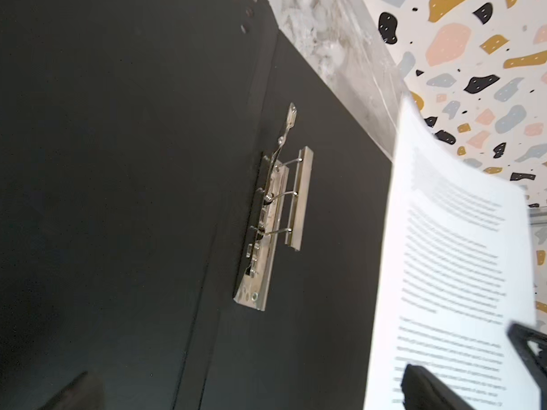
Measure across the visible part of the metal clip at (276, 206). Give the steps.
Real span: about 3.2 cm
Edge pixels: (257, 203), (304, 212)
Span in pixels = sqrt((304 - 257)^2 + (212 - 203)^2) = 48 px
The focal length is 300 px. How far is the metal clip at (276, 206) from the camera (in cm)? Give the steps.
Distance = focal length * real span / span in pixels = 300 * 3.2 / 48 = 20.0 cm
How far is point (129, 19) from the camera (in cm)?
14.8
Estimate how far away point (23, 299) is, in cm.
10.8
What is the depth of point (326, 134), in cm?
27.3
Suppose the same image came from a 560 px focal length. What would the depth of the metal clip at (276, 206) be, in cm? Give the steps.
Distance = focal length * real span / span in pixels = 560 * 3.2 / 48 = 37.3 cm
